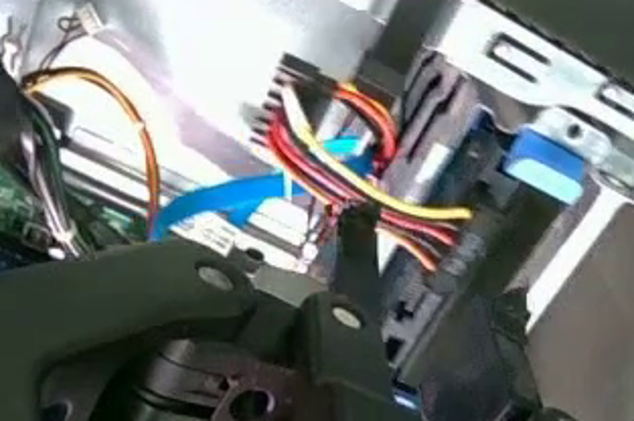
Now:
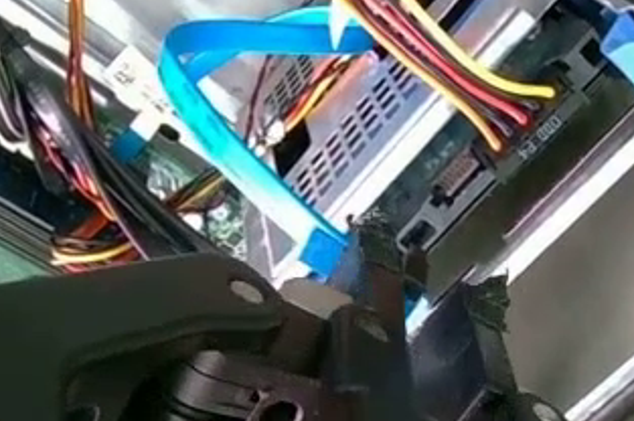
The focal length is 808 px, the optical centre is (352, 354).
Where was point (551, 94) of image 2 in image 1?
[469, 214]
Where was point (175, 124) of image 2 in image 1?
[257, 246]
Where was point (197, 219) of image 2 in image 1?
hidden
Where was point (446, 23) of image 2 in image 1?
[416, 145]
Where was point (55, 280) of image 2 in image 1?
on the gripper
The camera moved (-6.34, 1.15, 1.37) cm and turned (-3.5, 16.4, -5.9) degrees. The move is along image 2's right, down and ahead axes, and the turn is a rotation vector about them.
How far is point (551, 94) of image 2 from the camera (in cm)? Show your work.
Same point in image 1: (469, 214)
Lens distortion: small
With the camera's turn undone = (469, 214) rotated by (3.5, -16.4, 5.9) degrees = (253, 164)
Parallax in x = 253 - 551 = -298 px
Pixels from centre = 253 - 352 = -99 px
Depth = (focal length × move right - pixels from centre × move ahead) / parallax = (808 × (-6.34) - (-99) × 1.37) / (-298) = (-5122.72 - (-135.63)) / (-298) = -4987.09 / (-298) = 16.7 cm
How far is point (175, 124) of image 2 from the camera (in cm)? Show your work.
Same point in image 1: (257, 246)
Lens distortion: small
With the camera's turn undone = (257, 246) rotated by (3.5, -16.4, 5.9) degrees = (21, 162)
Parallax in x = 21 - 175 = -154 px
Pixels from centre = 21 - 352 = -331 px
Depth = (focal length × move right - pixels from centre × move ahead) / parallax = (808 × (-6.34) - (-331) × 1.37) / (-154) = (-5122.72 - (-453.47)) / (-154) = -4669.25 / (-154) = 30.3 cm
